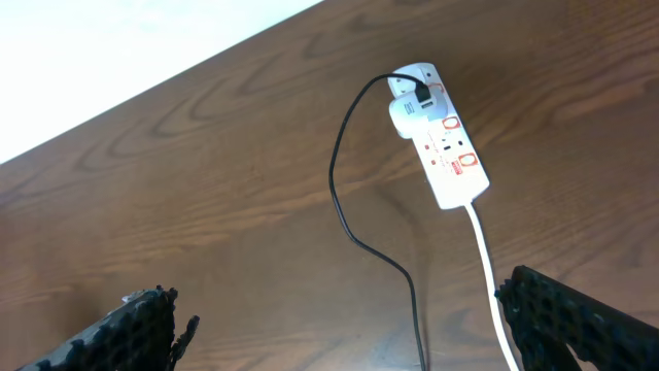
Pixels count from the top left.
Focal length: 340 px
jaw tip to the white adapter at [426, 120] distance ... 35.5 cm
